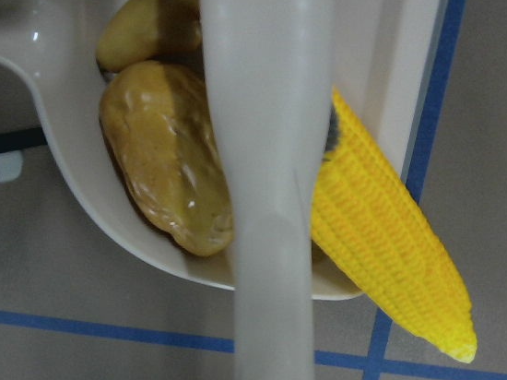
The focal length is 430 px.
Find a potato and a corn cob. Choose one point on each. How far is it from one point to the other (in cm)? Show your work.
Potato: pixel (153, 109), depth ≈ 17.7 cm
Corn cob: pixel (371, 227), depth ≈ 17.6 cm
Gap across the image ≈ 10.3 cm
Depth gap = 17.7 - 17.6 = 0.1 cm
Distance = √(gap across the image² + depth gap²) = √(10.3² + 0.1²) = 10.3 cm
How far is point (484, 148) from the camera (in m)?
0.216
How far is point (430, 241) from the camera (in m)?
0.187
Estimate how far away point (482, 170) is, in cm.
21.9
